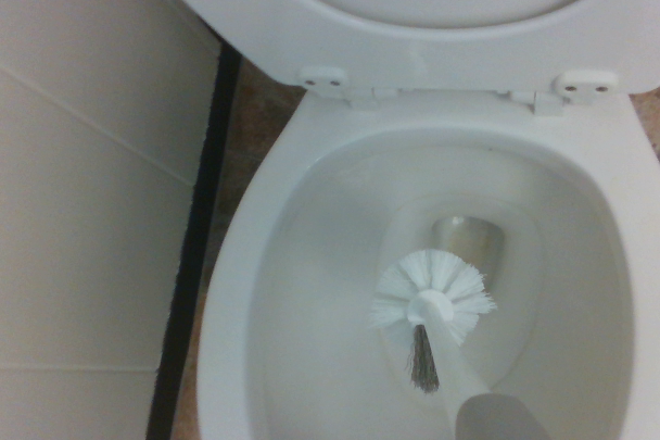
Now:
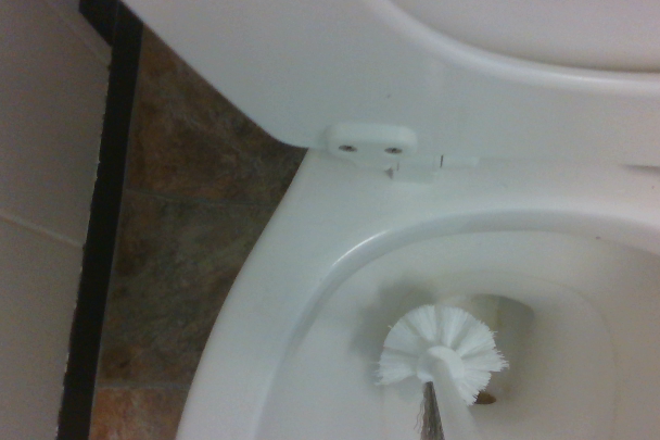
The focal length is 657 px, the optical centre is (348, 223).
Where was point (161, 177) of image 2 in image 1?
[253, 142]
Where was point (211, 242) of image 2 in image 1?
hidden
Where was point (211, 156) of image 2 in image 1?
hidden
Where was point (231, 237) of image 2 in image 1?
hidden
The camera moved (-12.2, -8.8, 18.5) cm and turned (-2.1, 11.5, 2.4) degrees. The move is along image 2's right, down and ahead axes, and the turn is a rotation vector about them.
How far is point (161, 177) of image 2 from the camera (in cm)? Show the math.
Same point in image 1: (253, 142)
Lens distortion: small
Corrected for the turn = (253, 142) rotated by (2.1, -11.5, -2.4) degrees = (107, 120)
Parallax in y = 120 - 177 = -57 px
Pixels from centre = 120 - 223 = -103 px
Depth = (focal length * move down - pixels from centre * move ahead) / parallax = (657 * (-8.8) - (-103) * 18.5) / (-57) = (-5781.6 - (-1905.5)) / (-57) = -3876.1 / (-57) = 68.0 cm
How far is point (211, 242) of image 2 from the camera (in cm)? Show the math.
Same point in image 1: hidden, so can't triangulate
Estimated depth: about 67.3 cm
